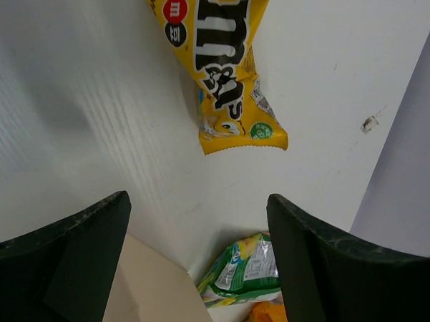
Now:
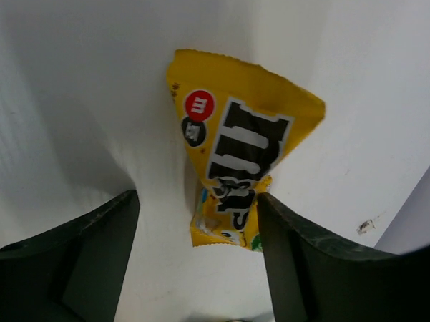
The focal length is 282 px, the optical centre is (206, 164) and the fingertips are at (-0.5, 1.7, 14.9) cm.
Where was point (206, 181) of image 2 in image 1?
[196, 74]
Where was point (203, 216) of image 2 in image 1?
[204, 115]
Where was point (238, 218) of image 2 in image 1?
[233, 109]
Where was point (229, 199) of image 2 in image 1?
[222, 95]
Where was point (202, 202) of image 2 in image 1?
[200, 103]
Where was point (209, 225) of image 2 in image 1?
[210, 122]
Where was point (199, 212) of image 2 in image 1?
[201, 113]
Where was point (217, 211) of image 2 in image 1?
[215, 109]
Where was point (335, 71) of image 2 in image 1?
out of view
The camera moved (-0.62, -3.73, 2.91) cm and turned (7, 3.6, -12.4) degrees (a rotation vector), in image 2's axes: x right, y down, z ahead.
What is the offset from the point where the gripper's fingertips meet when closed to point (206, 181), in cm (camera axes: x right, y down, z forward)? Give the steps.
Same point in image 1: (196, 74)
Lens distortion: small
Without the rotation = (196, 74) rotated by (-7, -3.6, 12.4) degrees = (194, 108)
Disparity in y = 108 - 181 = -73 px
Pixels from centre = 108 - 164 = -56 px
Depth = (focal length * move down - pixels from centre * move ahead) / disparity = (282 * (-3.73) - (-56) * 2.91) / (-73) = (-1051.86 - (-162.96)) / (-73) = -888.9 / (-73) = 12.2 cm
Right of the camera = (x - centre x) * depth / focal length = (206 - 206) * 12.2 / 282 = 0.0 cm
Down from the camera = (y - centre y) * depth / focal length = (181 - 164) * 12.2 / 282 = 0.7 cm
From the fingertips = (right, down, depth) - fingertips = (0.0, 0.7, 12.2) - (-0.5, 1.7, 14.9) = (0.5, -1.0, -2.7) cm
Would closing now pinch that exact spot? no
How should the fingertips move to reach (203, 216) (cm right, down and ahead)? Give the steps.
Same point in image 1: (204, 115)
Lens distortion: small
Without the rotation = (204, 115) rotated by (-7, -3.6, 12.4) degrees = (193, 148)
Disparity in y = 148 - 216 = -68 px
Pixels from centre = 148 - 164 = -16 px
Depth = (focal length * move down - pixels from centre * move ahead) / disparity = (282 * (-3.73) - (-16) * 2.91) / (-68) = (-1051.86 - (-46.56)) / (-68) = -1005.3 / (-68) = 14.8 cm
Right of the camera = (x - centre x) * depth / focal length = (203 - 206) * 14.8 / 282 = -0.2 cm
Down from the camera = (y - centre y) * depth / focal length = (216 - 164) * 14.8 / 282 = 2.7 cm
From the fingertips = (right, down, depth) - fingertips = (-0.2, 2.7, 14.8) - (-0.5, 1.7, 14.9) = (0.3, 1.0, -0.1) cm
Would closing now pinch that exact spot? yes
